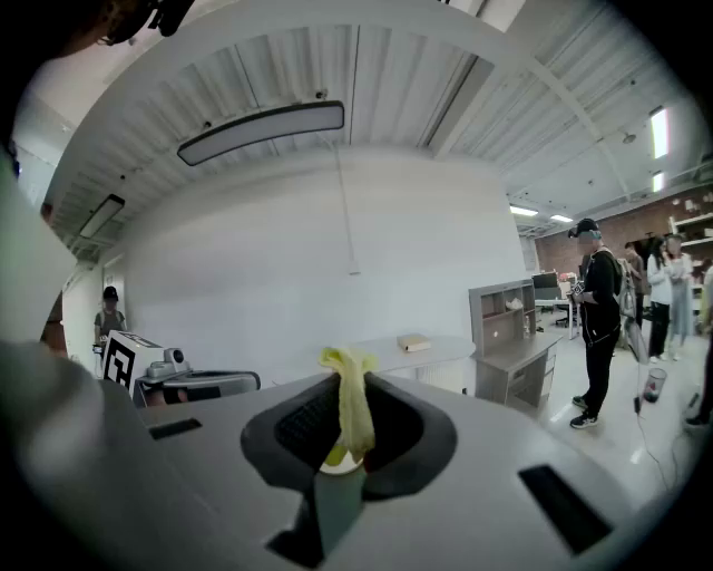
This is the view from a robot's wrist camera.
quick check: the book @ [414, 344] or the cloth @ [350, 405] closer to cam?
The cloth.
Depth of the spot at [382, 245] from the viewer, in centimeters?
131 cm.
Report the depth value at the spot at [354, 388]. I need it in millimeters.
86 mm.
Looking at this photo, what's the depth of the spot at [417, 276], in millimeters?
1319 mm.
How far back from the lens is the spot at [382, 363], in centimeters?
82 cm.
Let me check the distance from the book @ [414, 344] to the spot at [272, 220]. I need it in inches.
55 in.
